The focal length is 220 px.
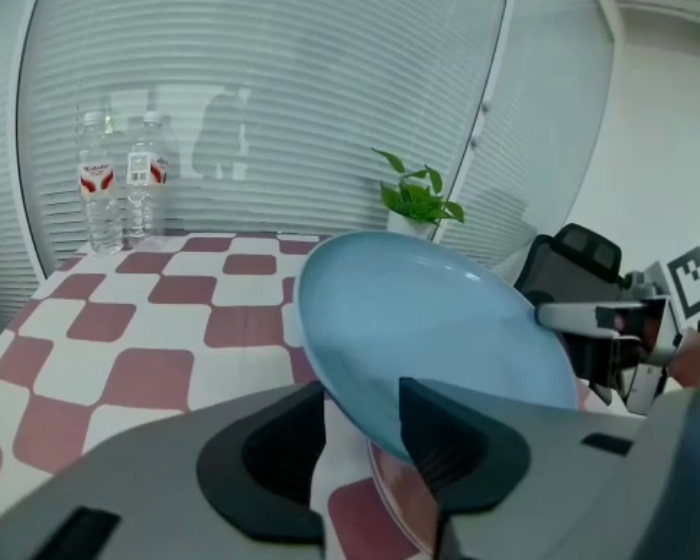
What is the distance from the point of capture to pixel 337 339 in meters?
0.134

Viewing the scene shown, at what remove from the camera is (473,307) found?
0.604 feet

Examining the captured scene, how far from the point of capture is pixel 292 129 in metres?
0.383

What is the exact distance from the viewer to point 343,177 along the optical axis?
18.79 inches

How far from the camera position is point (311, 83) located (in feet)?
1.110

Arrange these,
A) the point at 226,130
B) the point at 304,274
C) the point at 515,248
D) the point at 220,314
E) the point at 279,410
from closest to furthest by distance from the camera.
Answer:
the point at 279,410 → the point at 304,274 → the point at 220,314 → the point at 226,130 → the point at 515,248

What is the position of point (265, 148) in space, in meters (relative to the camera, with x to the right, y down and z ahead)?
(-0.172, -0.264, 0.387)

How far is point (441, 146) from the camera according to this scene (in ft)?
1.665

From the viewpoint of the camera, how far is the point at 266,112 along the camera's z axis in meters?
0.346

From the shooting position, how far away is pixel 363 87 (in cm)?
37.0

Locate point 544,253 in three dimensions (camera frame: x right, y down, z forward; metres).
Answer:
(0.970, -0.131, 0.856)

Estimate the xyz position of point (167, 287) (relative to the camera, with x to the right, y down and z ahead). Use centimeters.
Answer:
(-24.6, 1.0, 24.7)

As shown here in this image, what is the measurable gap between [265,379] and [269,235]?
343 mm

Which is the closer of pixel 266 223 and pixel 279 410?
pixel 279 410

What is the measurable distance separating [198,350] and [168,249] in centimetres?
25.2

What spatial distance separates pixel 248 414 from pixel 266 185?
464mm

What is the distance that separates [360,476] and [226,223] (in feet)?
1.633

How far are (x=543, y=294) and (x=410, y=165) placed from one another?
90.9 cm

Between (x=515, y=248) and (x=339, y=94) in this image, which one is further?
(x=515, y=248)

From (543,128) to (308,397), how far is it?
3.592 ft

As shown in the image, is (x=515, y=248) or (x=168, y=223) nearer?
(x=168, y=223)

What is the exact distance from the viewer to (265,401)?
72 millimetres

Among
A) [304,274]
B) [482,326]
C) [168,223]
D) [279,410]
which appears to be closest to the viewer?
[279,410]
